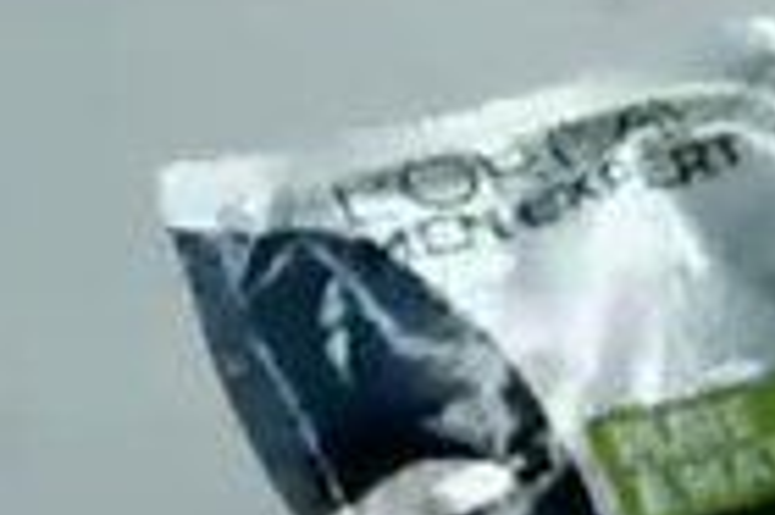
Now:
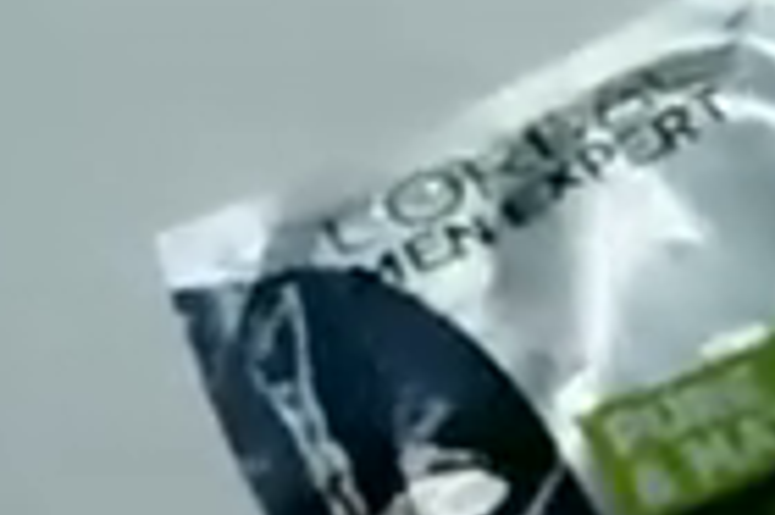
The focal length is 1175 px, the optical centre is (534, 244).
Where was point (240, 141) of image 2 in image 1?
hidden
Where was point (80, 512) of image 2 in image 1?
out of view
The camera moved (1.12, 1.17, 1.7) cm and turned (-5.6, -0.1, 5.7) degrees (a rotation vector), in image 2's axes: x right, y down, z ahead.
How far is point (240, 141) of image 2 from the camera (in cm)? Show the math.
Match in image 1: hidden, so can't triangulate
Depth by eye ≈ 36.1 cm
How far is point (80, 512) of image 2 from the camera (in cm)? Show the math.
Match in image 1: out of view, so can't triangulate
Depth by eye ≈ 24.5 cm
